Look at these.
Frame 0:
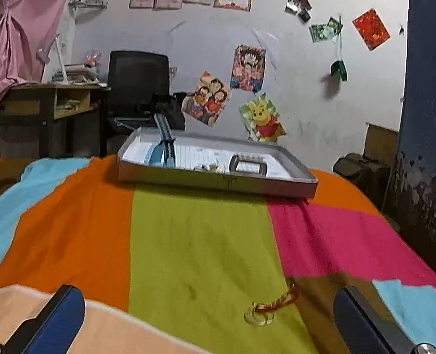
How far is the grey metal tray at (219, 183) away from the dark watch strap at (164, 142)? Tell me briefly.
0.111 m

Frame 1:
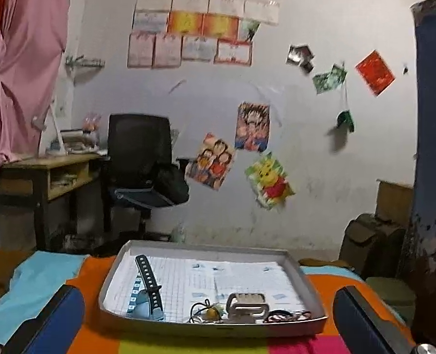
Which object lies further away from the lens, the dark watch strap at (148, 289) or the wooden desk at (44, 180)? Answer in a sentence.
The wooden desk is further.

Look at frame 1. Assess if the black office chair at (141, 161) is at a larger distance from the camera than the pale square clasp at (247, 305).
Yes

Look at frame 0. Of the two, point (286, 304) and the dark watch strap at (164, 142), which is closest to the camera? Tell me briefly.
point (286, 304)

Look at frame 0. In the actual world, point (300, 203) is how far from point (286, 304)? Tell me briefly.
About 0.204 m.

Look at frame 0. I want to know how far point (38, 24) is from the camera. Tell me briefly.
Approximately 1.329 m.

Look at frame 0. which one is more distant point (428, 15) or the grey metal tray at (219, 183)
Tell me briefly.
Point (428, 15), by depth.

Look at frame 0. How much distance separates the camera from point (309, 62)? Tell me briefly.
Approximately 2.317 m.

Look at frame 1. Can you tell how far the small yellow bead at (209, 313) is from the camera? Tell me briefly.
About 0.427 m.

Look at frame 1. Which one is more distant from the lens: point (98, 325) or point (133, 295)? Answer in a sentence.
My answer is point (133, 295).

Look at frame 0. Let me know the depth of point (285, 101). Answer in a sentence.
It's roughly 2.392 m from the lens.

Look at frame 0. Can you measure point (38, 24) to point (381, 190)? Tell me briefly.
Straight line: 2.107 m.

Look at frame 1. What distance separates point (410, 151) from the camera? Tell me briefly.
2.435 m, roughly.

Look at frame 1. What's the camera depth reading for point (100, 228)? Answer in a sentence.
I'd say 2.263 m.

